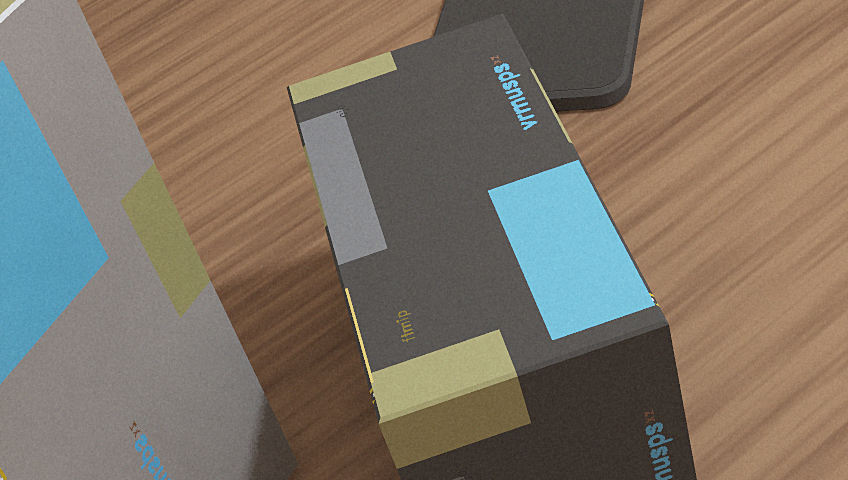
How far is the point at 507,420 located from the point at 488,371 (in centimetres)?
1.3

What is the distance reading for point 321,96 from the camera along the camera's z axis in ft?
1.23

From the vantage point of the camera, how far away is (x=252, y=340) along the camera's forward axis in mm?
415

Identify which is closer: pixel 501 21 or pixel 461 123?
pixel 461 123

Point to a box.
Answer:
(487, 272)

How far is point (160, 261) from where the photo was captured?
12.31 inches

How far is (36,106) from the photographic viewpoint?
0.27 m

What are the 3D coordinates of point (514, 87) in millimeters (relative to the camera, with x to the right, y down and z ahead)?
(23, -39, 357)

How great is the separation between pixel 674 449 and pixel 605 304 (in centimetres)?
4.2

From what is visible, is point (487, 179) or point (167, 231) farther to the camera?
point (487, 179)

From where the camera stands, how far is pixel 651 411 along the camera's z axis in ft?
0.99

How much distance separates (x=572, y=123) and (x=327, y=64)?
10.5cm

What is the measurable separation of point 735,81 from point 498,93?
0.405 ft

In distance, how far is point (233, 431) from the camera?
0.35 m

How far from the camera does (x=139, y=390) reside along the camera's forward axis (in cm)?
31.4

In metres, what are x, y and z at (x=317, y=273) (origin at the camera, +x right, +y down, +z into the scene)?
(-0.033, 0.010, 0.430)

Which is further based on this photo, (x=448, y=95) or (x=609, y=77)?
(x=609, y=77)

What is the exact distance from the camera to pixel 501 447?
29.9cm
